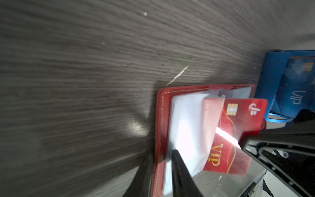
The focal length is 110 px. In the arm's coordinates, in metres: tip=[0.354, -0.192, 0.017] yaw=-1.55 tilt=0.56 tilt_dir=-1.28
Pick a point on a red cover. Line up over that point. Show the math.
Red cover: pixel (160, 127)
Spot straight below the gripper: (158, 158)
Error right in the picture ≈ 0.002 m
Error up in the picture ≈ 0.028 m
Picture right, in the arm's axes = (cos(yaw), sin(yaw)) = (cos(-1.55), sin(-1.55)) = (0.021, -1.000)
Picture up, in the arm's axes = (-sin(yaw), cos(yaw)) = (1.000, 0.021)
Move = error right · picture right + error up · picture up = 0.002 · (0.021, -1.000) + 0.028 · (1.000, 0.021) = (0.028, -0.001) m
New position = tip + move = (0.354, -0.192) + (0.028, -0.001) = (0.382, -0.193) m
Length of the move = √(0.028² + (-0.001)²) = 0.028 m
Lined up before the move (within 0.02 m)? 0.028 ≥ 0.02, so no
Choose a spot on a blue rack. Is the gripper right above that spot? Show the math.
Blue rack: pixel (271, 76)
Spot straight below the gripper: (158, 158)
Error right in the picture ≈ 0.194 m
Error up in the picture ≈ 0.050 m
Picture right, in the arm's axes = (cos(yaw), sin(yaw)) = (cos(-1.55), sin(-1.55)) = (0.021, -1.000)
Picture up, in the arm's axes = (-sin(yaw), cos(yaw)) = (1.000, 0.021)
Move = error right · picture right + error up · picture up = 0.194 · (0.021, -1.000) + 0.050 · (1.000, 0.021) = (0.054, -0.193) m
New position = tip + move = (0.354, -0.192) + (0.054, -0.193) = (0.408, -0.385) m
Length of the move = √(0.054² + (-0.193)²) = 0.200 m
Lined up (within 0.02 m)? 0.200 ≥ 0.02, so no
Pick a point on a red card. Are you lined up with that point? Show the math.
Red card: pixel (238, 119)
Spot straight below the gripper: (158, 158)
Error right in the picture ≈ 0.067 m
Error up in the picture ≈ 0.028 m
Picture right, in the arm's axes = (cos(yaw), sin(yaw)) = (cos(-1.55), sin(-1.55)) = (0.021, -1.000)
Picture up, in the arm's axes = (-sin(yaw), cos(yaw)) = (1.000, 0.021)
Move = error right · picture right + error up · picture up = 0.067 · (0.021, -1.000) + 0.028 · (1.000, 0.021) = (0.029, -0.066) m
New position = tip + move = (0.354, -0.192) + (0.029, -0.066) = (0.383, -0.258) m
Length of the move = √(0.029² + (-0.066)²) = 0.072 m
Lined up (within 0.02 m)? 0.072 ≥ 0.02, so no
